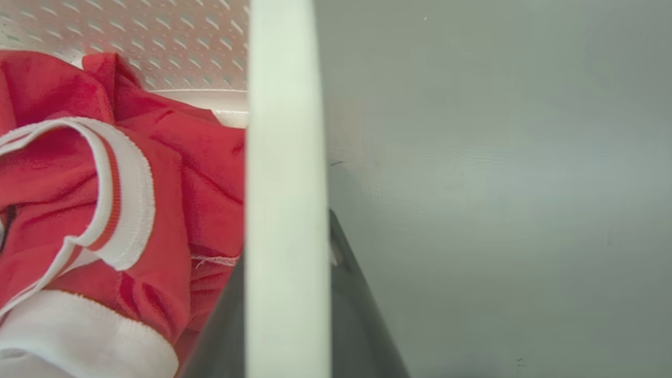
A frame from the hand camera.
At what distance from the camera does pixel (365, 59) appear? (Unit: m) Roughly 0.328 meters from the viewpoint.
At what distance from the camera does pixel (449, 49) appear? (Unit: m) Roughly 0.324 meters.
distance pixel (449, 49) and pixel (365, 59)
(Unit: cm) roughly 6.8 centimeters
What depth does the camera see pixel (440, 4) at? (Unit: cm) About 32.6 centimeters from the camera.
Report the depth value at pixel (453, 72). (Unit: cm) Around 32.4 centimeters.
